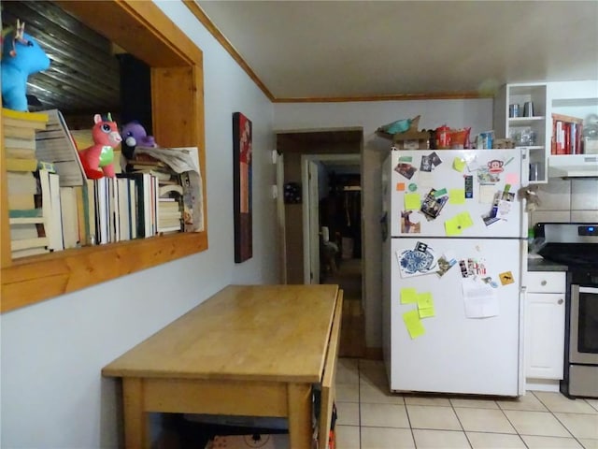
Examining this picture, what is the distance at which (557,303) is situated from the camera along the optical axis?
262 cm

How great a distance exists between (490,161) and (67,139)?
2238 mm

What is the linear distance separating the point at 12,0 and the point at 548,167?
122 inches

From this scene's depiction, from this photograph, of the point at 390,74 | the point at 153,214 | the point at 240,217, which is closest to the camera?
the point at 153,214

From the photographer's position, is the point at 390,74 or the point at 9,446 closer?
the point at 9,446

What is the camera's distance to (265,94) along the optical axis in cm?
298

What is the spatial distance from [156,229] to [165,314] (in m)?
0.31

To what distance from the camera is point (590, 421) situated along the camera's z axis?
2324 mm

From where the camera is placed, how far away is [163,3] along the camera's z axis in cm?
142

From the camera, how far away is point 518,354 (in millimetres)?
2488

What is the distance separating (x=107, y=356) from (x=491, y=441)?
201cm

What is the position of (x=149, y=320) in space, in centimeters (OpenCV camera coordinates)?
(-50, 32, 134)

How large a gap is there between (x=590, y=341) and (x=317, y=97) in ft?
8.38

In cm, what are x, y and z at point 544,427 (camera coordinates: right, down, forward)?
(139, 115, 226)

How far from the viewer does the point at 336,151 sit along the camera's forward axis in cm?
462

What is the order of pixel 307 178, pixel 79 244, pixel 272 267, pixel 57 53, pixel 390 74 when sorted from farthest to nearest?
pixel 307 178
pixel 272 267
pixel 390 74
pixel 57 53
pixel 79 244

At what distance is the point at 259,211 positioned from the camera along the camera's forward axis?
2.79m

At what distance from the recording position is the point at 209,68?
1863 millimetres

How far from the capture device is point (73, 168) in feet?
3.41

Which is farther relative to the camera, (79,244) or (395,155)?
(395,155)

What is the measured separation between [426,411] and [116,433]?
193 centimetres

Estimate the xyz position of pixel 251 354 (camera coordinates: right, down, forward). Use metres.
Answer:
(-0.14, 0.37, 1.14)

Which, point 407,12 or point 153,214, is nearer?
point 153,214
